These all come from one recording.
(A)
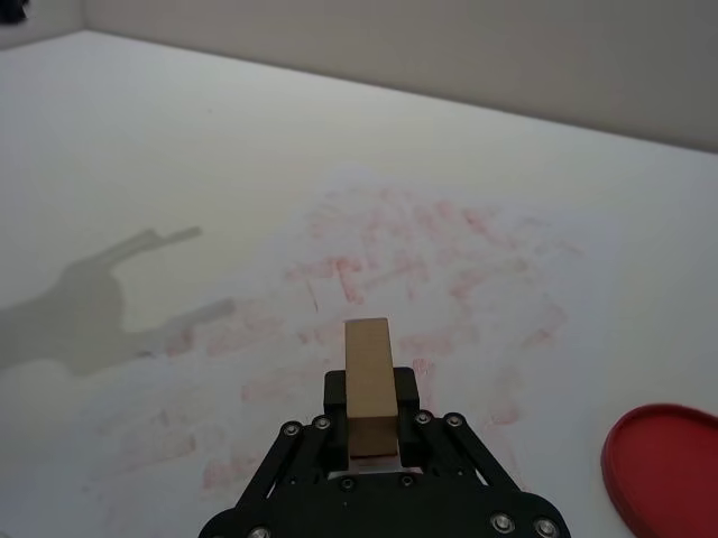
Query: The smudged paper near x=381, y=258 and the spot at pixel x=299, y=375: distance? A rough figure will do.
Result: Close to 4 inches.
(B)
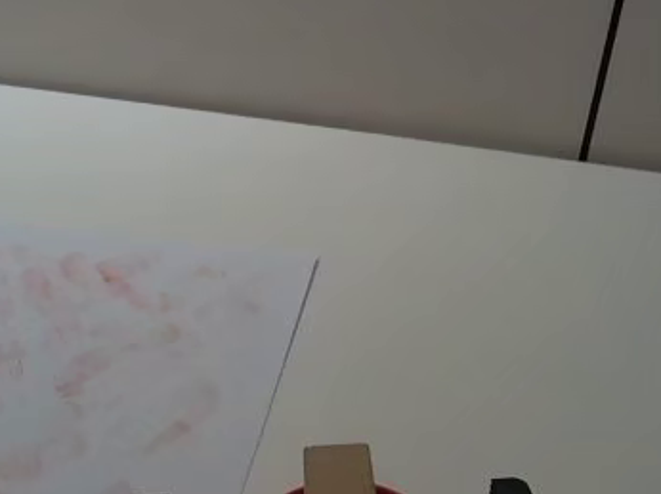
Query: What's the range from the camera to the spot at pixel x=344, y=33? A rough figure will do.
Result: The spot at pixel x=344, y=33 sits about 17 inches away.
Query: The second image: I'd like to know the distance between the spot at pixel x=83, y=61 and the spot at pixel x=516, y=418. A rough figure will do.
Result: About 15 inches.
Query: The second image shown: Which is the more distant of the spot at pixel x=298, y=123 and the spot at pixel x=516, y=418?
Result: It's the spot at pixel x=298, y=123.
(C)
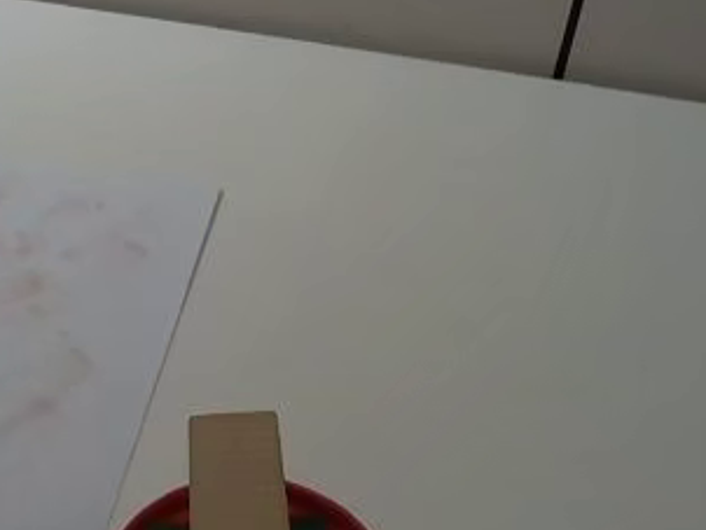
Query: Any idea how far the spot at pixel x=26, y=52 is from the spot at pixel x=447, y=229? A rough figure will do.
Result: Roughly 8 inches in a straight line.
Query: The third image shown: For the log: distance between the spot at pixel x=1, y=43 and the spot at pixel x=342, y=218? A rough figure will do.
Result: Just about 8 inches.
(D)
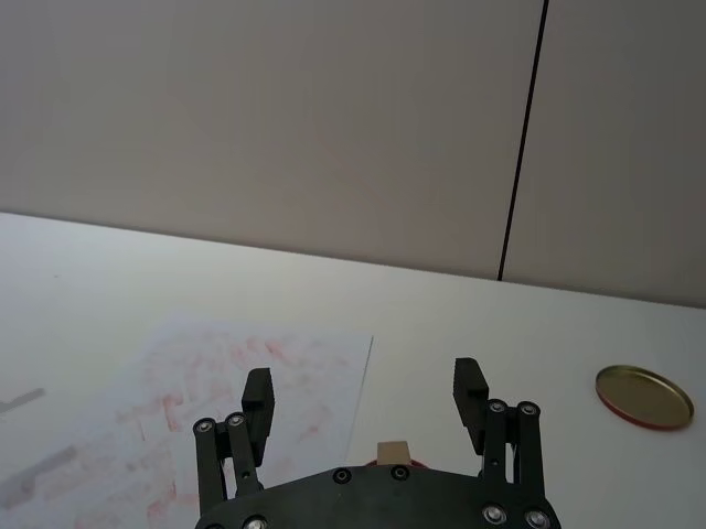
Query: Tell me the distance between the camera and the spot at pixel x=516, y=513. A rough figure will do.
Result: About 4 inches from the camera.
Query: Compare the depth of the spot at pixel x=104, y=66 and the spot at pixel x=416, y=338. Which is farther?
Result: It's the spot at pixel x=104, y=66.
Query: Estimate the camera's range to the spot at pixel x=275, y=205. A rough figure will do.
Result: About 21 inches.
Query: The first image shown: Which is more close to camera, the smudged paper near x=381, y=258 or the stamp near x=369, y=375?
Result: The stamp is closer to the camera.
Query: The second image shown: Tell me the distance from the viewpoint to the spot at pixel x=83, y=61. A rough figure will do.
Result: About 20 inches from the camera.
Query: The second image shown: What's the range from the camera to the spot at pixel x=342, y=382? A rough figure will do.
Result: Roughly 11 inches.
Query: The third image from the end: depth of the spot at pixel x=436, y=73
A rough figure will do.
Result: The spot at pixel x=436, y=73 sits about 17 inches away.
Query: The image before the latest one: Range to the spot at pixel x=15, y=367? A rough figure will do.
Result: Somewhere near 10 inches.
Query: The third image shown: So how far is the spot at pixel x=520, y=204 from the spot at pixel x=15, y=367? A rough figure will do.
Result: Roughly 7 inches in a straight line.
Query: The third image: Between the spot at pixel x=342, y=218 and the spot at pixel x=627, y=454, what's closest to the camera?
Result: The spot at pixel x=627, y=454 is closer to the camera.
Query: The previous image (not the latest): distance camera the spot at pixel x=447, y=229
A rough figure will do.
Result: 13 inches or so.
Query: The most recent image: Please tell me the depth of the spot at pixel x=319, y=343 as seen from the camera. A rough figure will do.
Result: It's 16 inches away.
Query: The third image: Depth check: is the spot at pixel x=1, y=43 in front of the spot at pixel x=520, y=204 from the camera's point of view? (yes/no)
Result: No
